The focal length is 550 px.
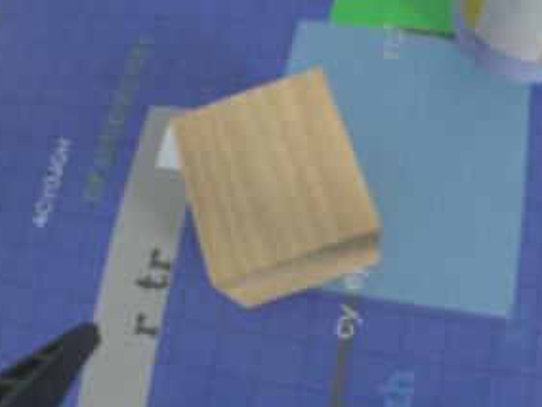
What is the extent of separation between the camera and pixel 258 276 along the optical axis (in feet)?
0.456

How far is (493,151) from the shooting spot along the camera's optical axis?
17.4 centimetres

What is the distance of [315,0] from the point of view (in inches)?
8.08

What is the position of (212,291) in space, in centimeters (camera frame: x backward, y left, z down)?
(-17.5, 1.9, 2.8)

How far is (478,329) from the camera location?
0.515ft

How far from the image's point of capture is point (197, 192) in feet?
0.466

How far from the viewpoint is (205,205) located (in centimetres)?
14.0

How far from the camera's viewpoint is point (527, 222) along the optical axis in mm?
165

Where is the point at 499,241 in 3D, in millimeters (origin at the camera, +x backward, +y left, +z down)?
(-164, -72, 12)

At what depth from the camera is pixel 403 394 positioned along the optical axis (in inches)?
6.10
